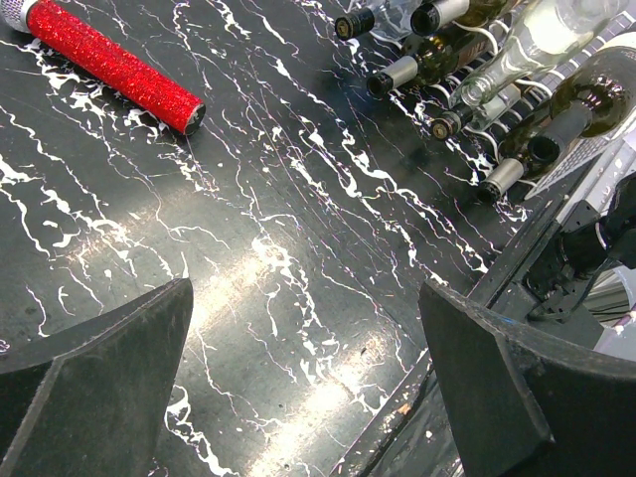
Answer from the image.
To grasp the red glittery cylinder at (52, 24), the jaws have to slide left.
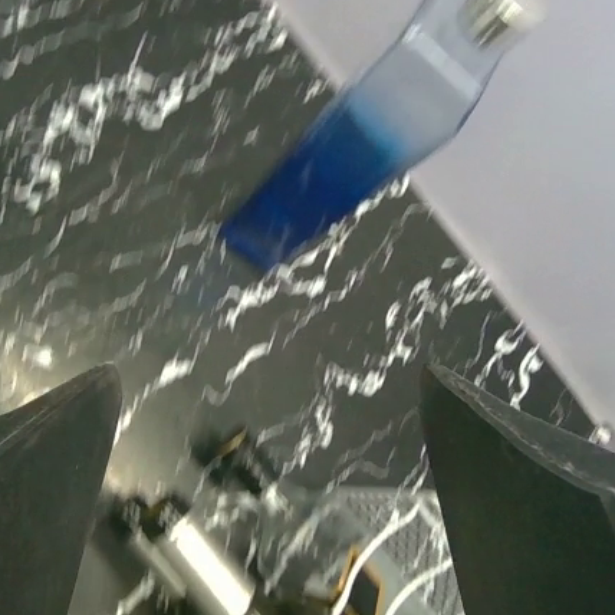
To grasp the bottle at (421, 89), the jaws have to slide right.
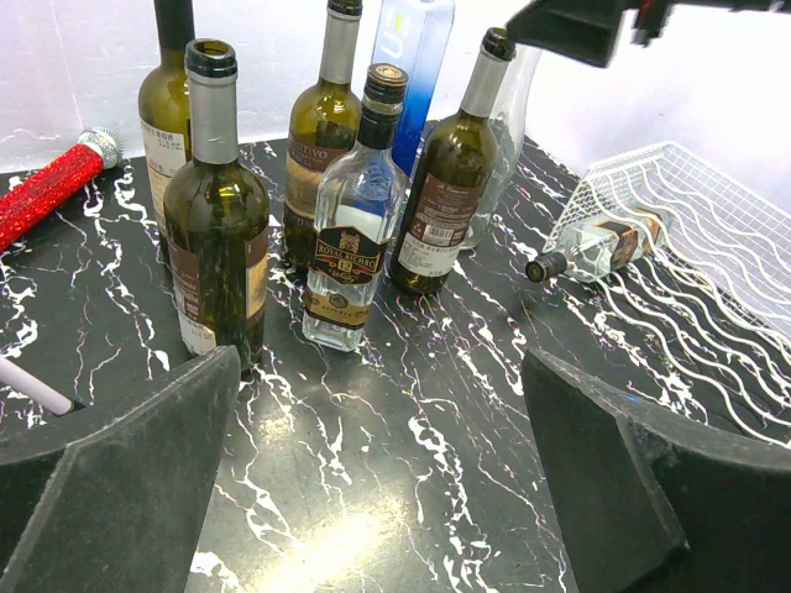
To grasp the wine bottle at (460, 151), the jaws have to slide right.
